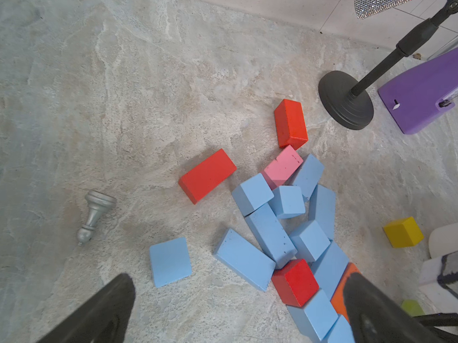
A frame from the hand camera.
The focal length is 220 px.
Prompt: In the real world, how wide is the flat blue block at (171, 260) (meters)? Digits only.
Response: 0.029

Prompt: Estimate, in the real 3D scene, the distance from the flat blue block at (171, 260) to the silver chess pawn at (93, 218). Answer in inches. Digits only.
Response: 2.9

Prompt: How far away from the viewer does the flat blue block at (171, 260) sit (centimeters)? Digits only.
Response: 17.6

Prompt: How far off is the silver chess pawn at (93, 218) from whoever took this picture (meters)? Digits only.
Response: 0.184

